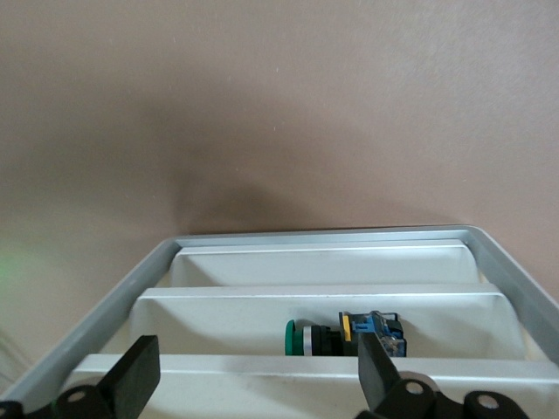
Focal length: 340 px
Of the green-capped button at (341,335) and the surface at (106,155), the one sitting further away is the surface at (106,155).
Measured from the camera, the farther of the surface at (479,211) and the white drawer lip at (263,370) is the surface at (479,211).
The depth of the surface at (6,179) is thirty-four centimetres.
